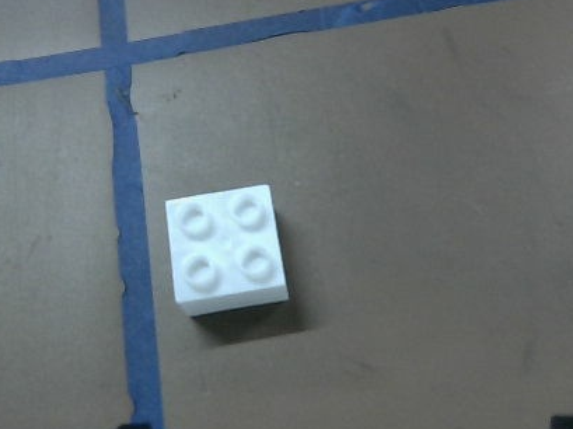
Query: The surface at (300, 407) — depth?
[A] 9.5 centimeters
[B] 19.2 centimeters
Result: B
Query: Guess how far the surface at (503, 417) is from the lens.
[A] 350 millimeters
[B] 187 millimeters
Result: B
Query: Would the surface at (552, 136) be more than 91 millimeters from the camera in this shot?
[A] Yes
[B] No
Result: A
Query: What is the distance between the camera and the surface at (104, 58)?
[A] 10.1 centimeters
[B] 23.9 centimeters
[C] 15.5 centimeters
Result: B
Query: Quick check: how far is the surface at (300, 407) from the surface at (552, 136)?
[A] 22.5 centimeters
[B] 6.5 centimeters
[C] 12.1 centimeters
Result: C
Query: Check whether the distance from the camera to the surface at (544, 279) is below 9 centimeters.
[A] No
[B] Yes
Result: A
